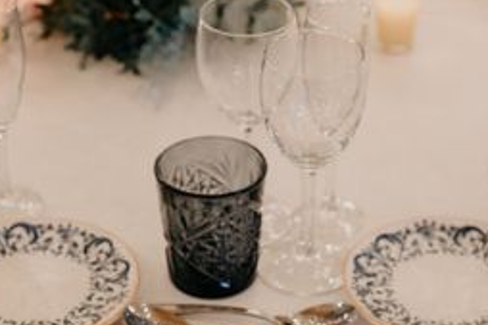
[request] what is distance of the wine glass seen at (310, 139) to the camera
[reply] 1.38m
